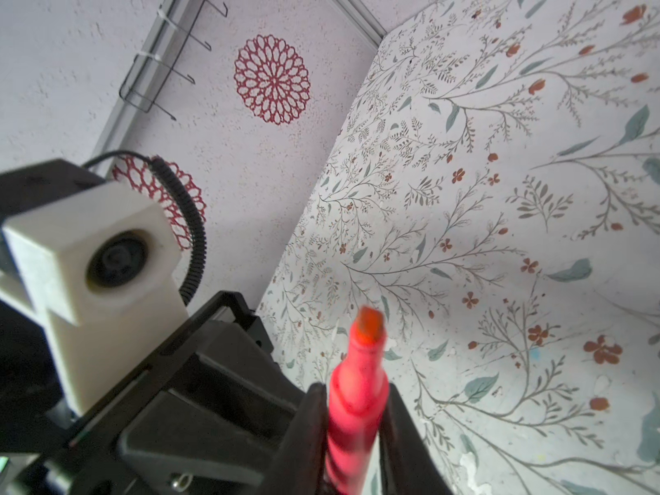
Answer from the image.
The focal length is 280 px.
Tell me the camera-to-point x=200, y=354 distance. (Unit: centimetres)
12.8
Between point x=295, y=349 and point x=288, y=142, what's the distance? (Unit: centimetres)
45.5
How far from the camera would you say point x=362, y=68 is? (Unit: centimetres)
70.8
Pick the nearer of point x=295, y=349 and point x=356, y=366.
point x=356, y=366
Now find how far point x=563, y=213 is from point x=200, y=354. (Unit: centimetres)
25.7
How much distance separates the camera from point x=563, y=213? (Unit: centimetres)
19.8
